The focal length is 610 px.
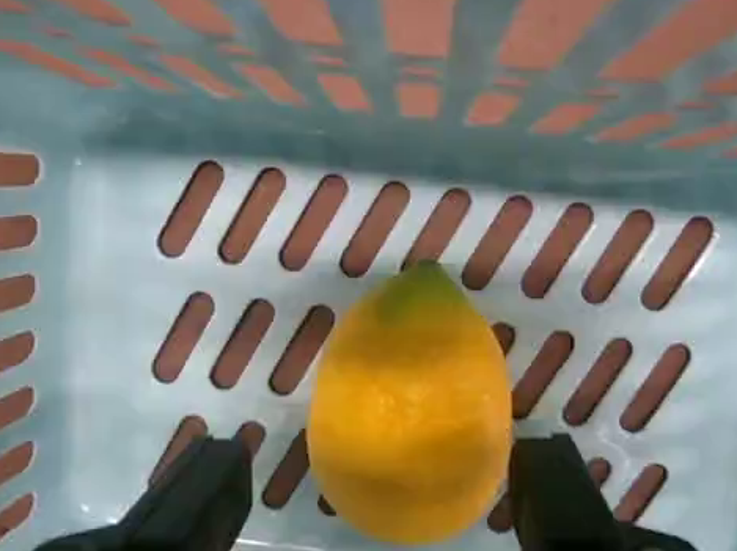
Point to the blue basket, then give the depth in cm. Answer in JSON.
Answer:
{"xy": [418, 3], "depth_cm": 8.5}

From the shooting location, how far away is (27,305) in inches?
8.19

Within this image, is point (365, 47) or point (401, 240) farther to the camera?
point (401, 240)

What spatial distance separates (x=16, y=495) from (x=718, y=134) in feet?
0.801

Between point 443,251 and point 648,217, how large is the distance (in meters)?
0.074

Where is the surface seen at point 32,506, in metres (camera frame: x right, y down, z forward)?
(-0.116, 0.080, 0.224)

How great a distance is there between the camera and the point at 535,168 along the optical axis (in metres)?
0.207

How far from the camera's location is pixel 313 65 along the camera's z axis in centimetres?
13.1

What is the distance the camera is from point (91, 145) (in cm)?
21.6

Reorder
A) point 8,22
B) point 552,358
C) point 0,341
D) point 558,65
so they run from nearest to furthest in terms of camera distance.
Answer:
point 558,65
point 8,22
point 0,341
point 552,358

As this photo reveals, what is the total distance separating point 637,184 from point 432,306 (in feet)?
0.293

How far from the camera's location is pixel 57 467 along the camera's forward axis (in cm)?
23.2

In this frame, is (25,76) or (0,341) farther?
(0,341)

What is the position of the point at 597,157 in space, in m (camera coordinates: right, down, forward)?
(0.078, -0.040, 0.198)

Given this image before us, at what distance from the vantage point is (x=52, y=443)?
228mm

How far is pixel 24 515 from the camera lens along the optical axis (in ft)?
0.722

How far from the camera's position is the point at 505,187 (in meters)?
0.210

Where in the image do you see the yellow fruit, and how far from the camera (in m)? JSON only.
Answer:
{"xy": [410, 410], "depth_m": 0.167}

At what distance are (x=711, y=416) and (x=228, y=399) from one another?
0.180m
